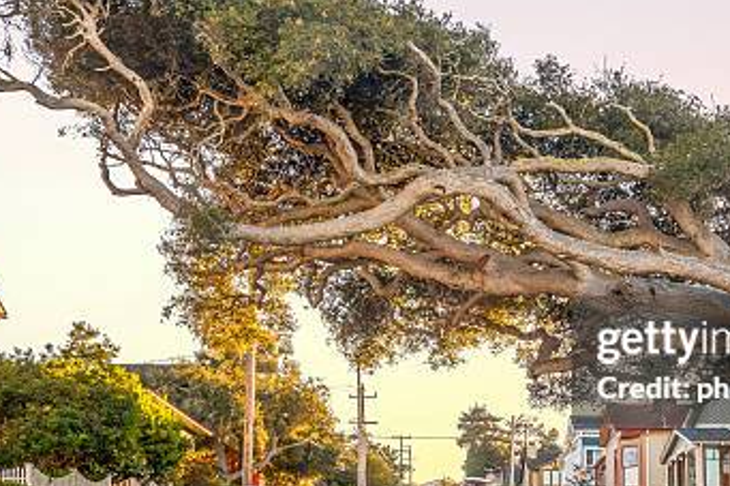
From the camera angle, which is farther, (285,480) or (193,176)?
(285,480)

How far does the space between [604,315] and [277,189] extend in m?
6.22

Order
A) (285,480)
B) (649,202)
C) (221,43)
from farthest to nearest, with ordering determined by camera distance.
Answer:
(285,480) → (649,202) → (221,43)

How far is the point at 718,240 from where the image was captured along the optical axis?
76.5ft

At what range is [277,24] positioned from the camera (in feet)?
69.7

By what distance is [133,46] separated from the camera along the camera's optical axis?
22896mm

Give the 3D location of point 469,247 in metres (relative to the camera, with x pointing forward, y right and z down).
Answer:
(24.07, 1.68, 0.07)

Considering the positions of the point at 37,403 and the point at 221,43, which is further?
the point at 37,403

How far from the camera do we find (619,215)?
1019 inches

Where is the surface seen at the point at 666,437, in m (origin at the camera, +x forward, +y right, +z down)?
(57.23, 11.55, 7.47)

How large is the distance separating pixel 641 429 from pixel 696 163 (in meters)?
38.7

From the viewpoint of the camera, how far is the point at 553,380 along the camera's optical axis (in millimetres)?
29764

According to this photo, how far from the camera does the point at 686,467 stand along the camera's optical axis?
152 feet

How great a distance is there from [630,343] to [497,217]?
5.05 m

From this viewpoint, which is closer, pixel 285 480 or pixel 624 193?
pixel 624 193

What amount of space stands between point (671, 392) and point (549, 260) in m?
6.92

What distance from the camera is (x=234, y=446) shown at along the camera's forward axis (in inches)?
2718

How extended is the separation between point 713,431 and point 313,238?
22.3 meters

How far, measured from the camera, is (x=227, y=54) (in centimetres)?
2113

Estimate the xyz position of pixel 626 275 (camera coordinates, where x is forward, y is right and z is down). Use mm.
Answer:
(23004, 4020, 496)

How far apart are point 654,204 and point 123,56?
898 centimetres

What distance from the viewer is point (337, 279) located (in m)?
29.1

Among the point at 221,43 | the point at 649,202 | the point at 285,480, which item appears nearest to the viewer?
the point at 221,43
